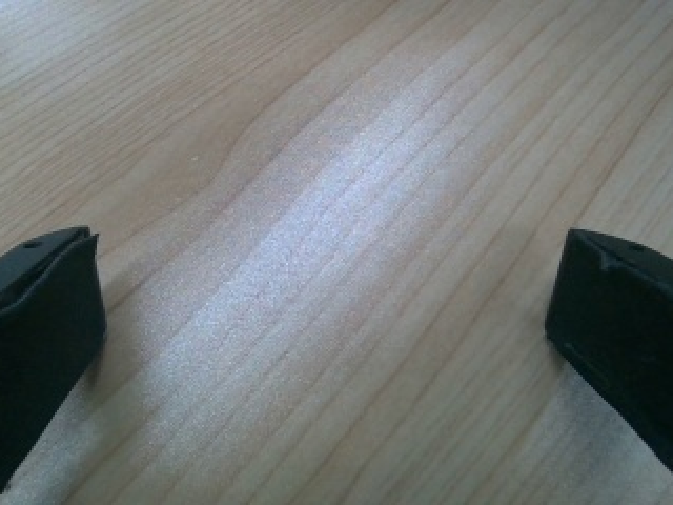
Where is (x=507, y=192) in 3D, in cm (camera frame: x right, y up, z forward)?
(4.0, 1.4, 11.2)

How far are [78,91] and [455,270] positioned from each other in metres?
0.104

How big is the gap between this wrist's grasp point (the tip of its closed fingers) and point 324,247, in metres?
0.014

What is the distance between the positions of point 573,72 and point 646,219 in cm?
4.5

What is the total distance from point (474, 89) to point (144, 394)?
109 mm

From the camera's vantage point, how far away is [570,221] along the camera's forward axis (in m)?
0.111

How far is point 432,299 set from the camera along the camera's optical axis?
0.100 metres

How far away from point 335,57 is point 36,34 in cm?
8.3

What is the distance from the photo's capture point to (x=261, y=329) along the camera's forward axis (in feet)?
0.306

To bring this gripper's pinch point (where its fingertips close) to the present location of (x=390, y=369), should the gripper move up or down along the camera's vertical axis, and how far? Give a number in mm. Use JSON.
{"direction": "down", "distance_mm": 17}

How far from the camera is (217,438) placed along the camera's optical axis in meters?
0.084

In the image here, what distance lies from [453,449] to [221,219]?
0.220 feet

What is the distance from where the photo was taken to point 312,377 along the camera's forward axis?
0.297 ft

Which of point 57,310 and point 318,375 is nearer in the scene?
point 57,310

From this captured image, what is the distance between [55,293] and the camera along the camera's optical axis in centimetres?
6.6

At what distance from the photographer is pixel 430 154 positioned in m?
0.114

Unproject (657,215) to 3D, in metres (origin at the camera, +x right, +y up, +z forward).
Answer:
(0.075, 0.009, 0.114)

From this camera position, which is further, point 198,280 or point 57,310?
point 198,280

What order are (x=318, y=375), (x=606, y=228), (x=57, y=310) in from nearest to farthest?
(x=57, y=310), (x=318, y=375), (x=606, y=228)

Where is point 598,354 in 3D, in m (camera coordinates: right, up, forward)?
(0.043, -0.017, 0.080)

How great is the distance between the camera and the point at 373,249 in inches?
4.05

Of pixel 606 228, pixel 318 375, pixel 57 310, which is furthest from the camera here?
pixel 606 228

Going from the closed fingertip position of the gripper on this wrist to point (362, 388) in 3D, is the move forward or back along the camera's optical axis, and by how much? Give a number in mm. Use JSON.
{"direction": "back", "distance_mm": 22}

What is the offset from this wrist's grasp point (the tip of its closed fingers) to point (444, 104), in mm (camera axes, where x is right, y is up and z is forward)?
(28, 45, 8)

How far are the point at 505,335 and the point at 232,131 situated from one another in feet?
0.257

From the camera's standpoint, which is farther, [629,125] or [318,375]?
[629,125]

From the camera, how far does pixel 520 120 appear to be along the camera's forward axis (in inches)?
4.77
